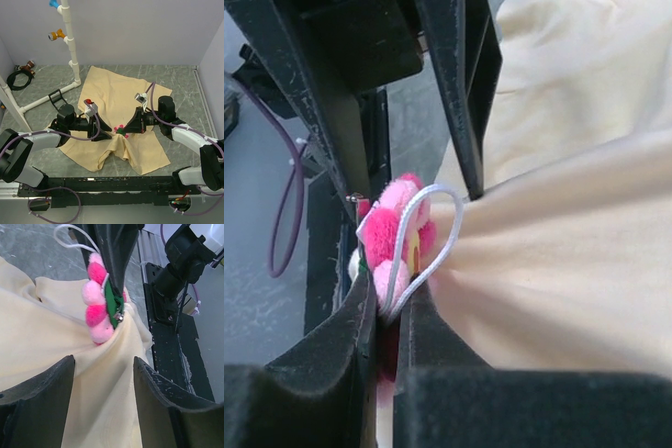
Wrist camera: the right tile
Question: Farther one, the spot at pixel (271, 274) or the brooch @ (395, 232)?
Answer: The spot at pixel (271, 274), it's more distant.

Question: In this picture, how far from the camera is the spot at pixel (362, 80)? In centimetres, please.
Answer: Approximately 22.9 cm.

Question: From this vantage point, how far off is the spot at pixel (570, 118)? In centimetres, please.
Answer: Close to 34.8 cm.

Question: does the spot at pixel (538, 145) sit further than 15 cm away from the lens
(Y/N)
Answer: Y

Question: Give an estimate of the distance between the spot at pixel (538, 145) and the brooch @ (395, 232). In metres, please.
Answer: Just about 0.247 m.

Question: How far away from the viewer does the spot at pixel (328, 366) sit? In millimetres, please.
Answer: It's roughly 76 mm from the lens.

